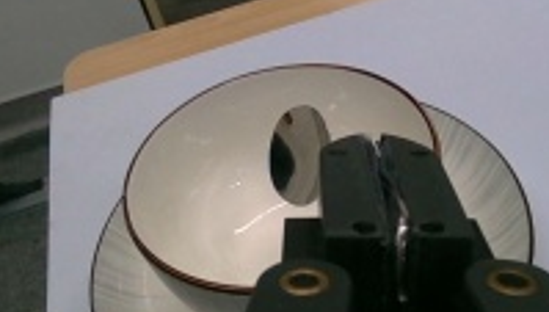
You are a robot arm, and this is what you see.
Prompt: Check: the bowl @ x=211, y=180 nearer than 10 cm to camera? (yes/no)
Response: no

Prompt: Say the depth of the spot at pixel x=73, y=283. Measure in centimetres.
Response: ~28.7 cm

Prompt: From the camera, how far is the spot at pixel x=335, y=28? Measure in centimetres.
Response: ~41.0 cm

